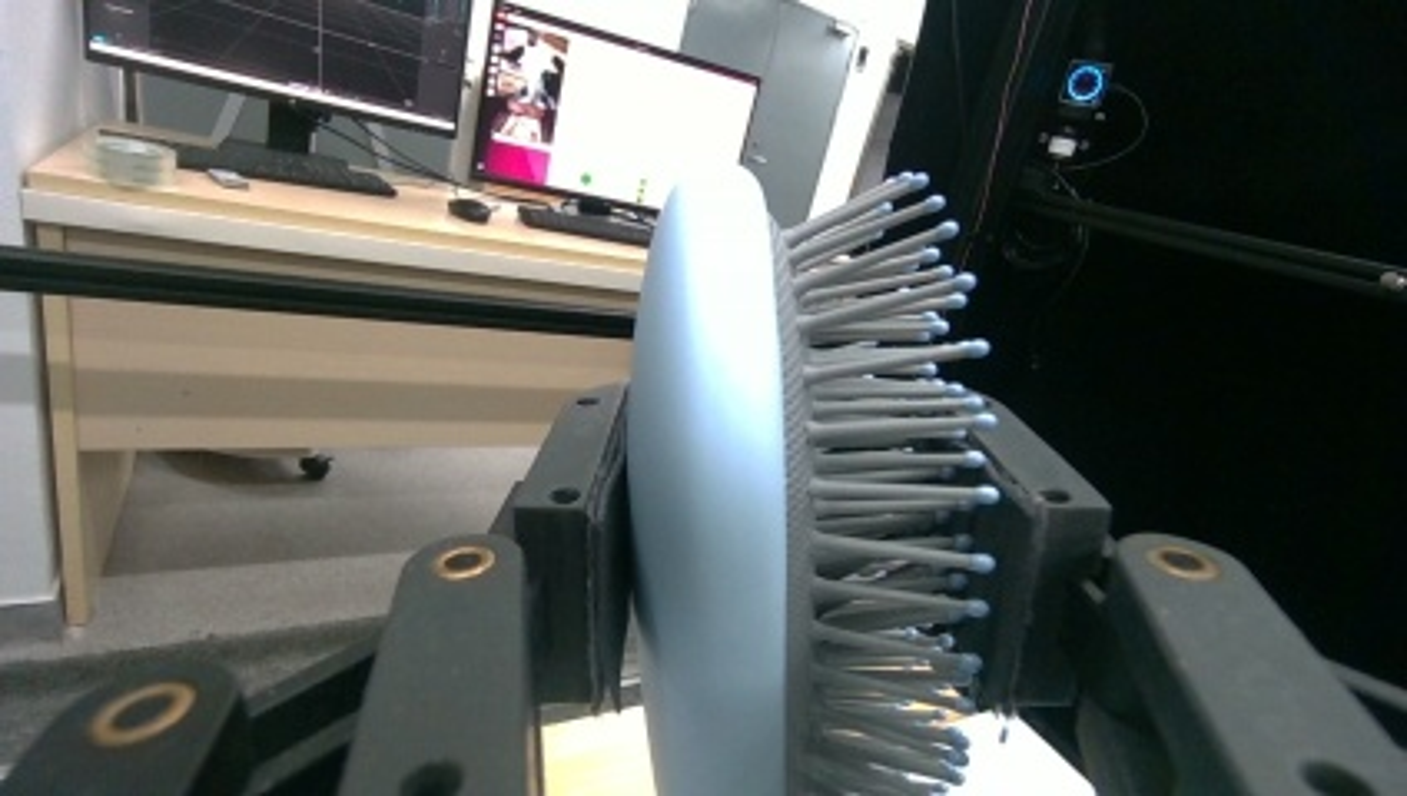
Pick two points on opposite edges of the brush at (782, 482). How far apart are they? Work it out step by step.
Real size ~ 4.3 cm
Edges: (632, 482), (977, 482)
Size in the image = 977 - 632 = 345 px
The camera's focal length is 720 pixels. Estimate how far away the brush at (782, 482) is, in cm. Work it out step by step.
Depth = focal length * real size / size in the image = 720 * 4.3 / 345 = 9.0 cm
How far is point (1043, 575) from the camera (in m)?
0.079
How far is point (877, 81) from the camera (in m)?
4.349
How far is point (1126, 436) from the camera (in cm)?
122.4
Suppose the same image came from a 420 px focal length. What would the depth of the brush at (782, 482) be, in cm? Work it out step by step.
Depth = focal length * real size / size in the image = 420 * 4.3 / 345 = 5.2 cm
